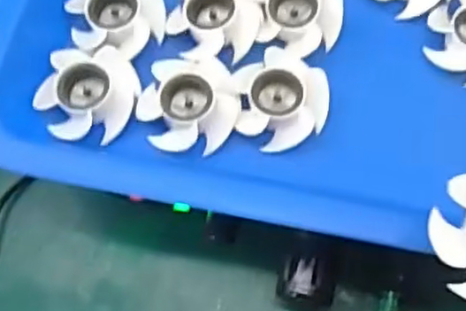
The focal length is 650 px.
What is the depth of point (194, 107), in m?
0.283
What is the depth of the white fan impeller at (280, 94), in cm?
29.1
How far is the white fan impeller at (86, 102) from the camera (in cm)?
29.2
